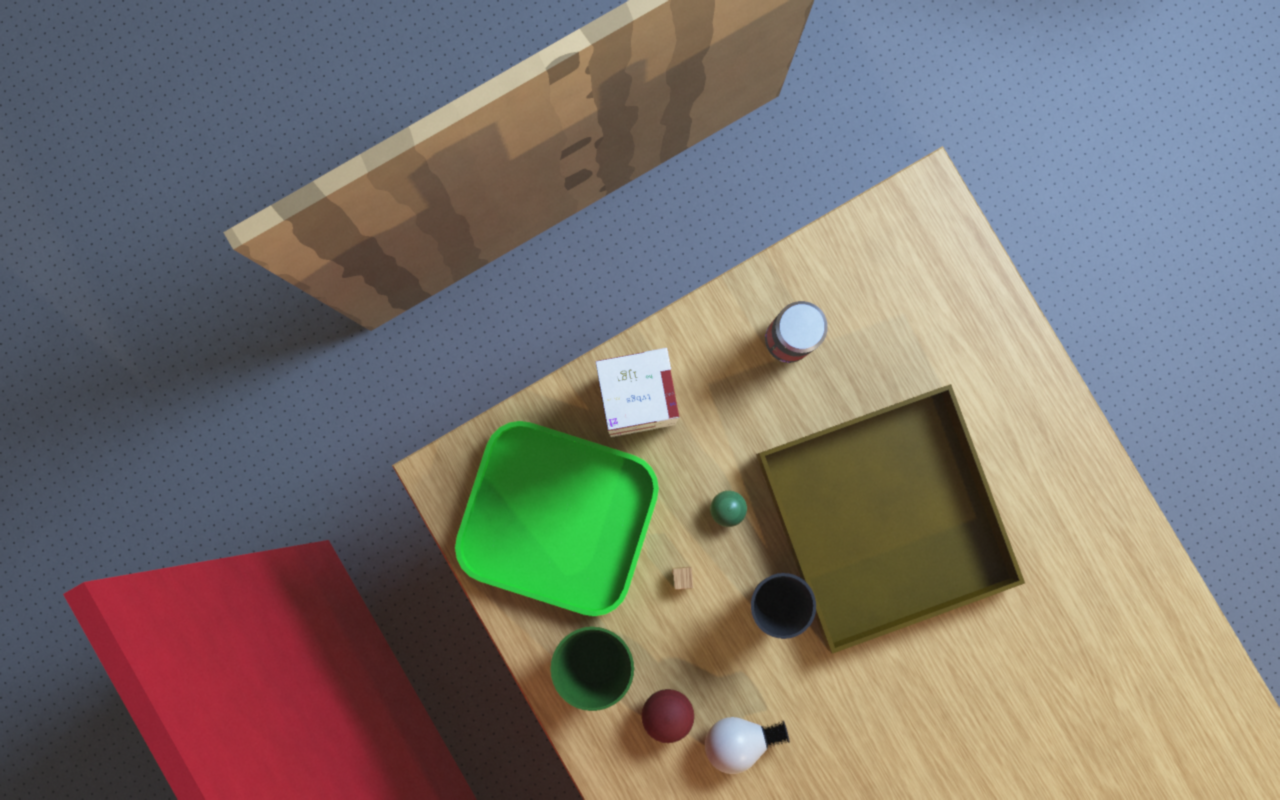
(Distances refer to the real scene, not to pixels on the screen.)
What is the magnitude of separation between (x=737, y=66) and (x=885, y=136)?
0.433m

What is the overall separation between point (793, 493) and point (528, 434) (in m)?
0.297

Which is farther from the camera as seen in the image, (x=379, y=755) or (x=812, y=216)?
(x=812, y=216)

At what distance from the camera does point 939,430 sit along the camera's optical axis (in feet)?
5.528

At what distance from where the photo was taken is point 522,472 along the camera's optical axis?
168.0 cm

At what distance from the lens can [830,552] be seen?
66.01 inches

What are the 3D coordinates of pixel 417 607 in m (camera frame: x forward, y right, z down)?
(2.327, -0.337, 0.314)

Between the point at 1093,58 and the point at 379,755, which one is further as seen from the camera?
the point at 1093,58

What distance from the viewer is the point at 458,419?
7.688ft

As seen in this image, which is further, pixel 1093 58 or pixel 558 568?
pixel 1093 58

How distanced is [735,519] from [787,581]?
0.086m

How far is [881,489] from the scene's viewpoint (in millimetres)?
1681

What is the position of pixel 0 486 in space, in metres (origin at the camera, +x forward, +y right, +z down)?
(2.335, -0.971, 0.131)

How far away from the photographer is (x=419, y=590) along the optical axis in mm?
2328

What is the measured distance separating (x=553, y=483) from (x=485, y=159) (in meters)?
0.382

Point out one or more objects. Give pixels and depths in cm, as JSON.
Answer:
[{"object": "box", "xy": [637, 392], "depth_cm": 149.7}, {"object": "cup", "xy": [592, 668], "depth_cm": 166.8}]

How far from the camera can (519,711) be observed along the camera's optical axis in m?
2.319

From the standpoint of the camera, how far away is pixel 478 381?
2.347 meters
